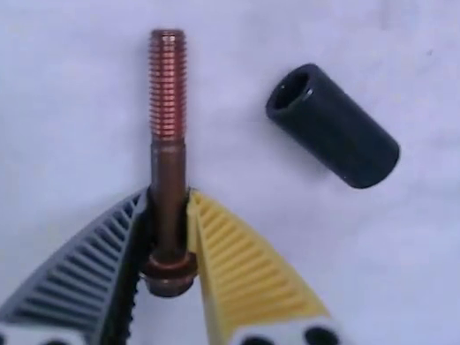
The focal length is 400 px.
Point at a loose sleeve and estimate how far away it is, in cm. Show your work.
Pixel: (332, 127)
Edges: (281, 80), (384, 178)
Size in pixels = sqrt((384 - 281)**2 + (178 - 80)**2) = 142 px
Physical size ~ 4.1 cm
Distance from the camera = focal length * physical size / size in pixels = 400 * 4.1 / 142 = 11.5 cm
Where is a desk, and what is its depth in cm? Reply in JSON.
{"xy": [13, 56], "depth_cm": 11.0}
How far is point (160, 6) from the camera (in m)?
0.106
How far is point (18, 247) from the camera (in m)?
0.133
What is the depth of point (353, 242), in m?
0.138
